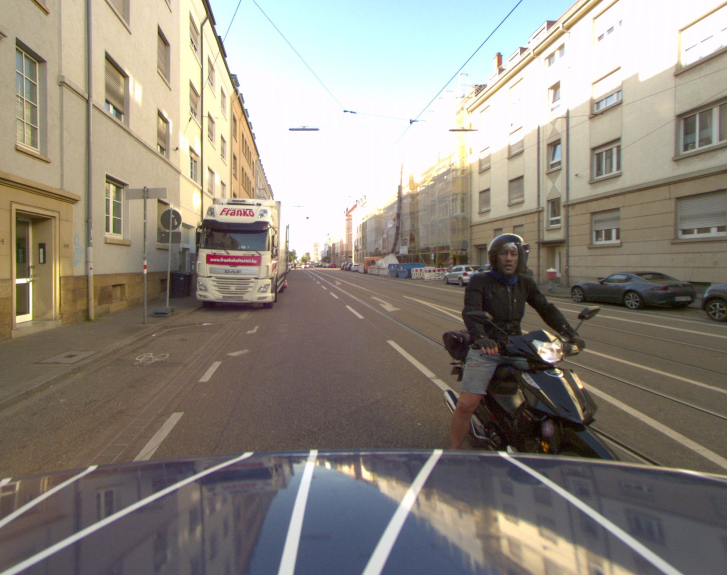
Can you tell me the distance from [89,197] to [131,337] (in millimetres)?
3878

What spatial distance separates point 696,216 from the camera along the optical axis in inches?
613

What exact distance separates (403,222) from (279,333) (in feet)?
150

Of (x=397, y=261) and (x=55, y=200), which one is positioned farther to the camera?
(x=397, y=261)

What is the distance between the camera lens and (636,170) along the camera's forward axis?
17574mm

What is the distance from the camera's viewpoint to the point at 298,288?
23.5m

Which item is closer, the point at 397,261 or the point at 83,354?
the point at 83,354

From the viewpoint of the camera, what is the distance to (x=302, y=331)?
348 inches

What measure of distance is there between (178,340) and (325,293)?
1189 cm

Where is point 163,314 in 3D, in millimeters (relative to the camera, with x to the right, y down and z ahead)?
(-5398, 726, 9223)

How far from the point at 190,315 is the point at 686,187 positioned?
18667 millimetres

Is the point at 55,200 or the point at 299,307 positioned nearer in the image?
the point at 55,200

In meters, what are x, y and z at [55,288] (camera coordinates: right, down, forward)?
(-6.67, 0.04, 7.10)

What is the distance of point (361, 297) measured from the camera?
17.1m

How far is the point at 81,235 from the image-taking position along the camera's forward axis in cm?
800

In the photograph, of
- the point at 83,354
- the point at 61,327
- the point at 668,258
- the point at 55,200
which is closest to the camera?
the point at 83,354

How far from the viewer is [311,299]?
54.1 ft

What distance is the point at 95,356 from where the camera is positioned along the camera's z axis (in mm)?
5825

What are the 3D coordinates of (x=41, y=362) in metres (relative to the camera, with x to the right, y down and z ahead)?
(-5.09, 1.20, 5.22)

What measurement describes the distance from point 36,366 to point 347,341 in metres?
5.35

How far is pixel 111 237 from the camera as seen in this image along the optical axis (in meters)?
9.79

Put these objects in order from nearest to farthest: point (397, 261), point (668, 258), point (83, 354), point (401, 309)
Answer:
point (83, 354) < point (401, 309) < point (668, 258) < point (397, 261)

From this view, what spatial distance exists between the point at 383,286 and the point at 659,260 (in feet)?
45.4
